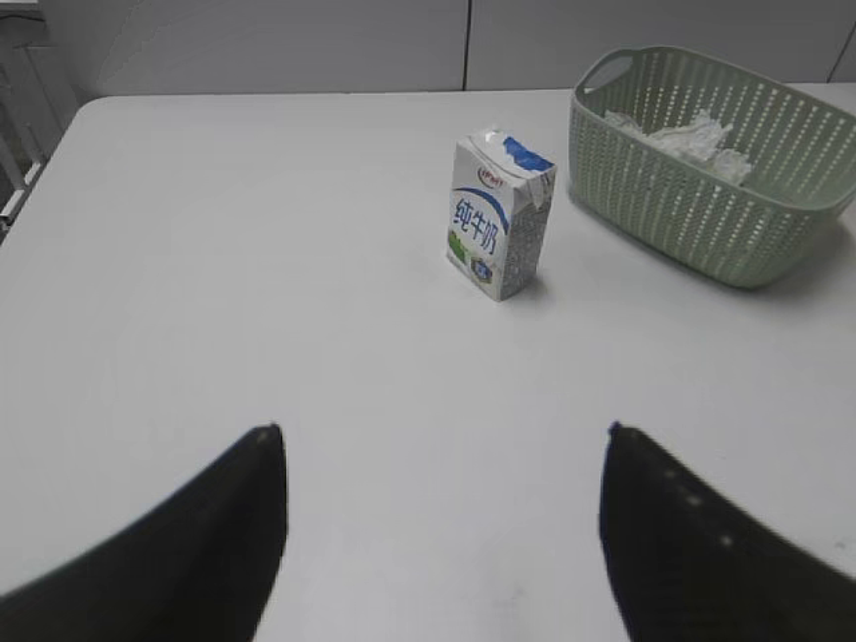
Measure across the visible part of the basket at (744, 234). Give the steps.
True size ~ 16.9 cm
Opposite edges: (666, 253), (745, 72)
Apparent size = sqrt((745 - 666)**2 + (253 - 72)**2) = 197 px
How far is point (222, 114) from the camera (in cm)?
66.3
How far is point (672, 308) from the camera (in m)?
0.494
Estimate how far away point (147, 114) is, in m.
0.659
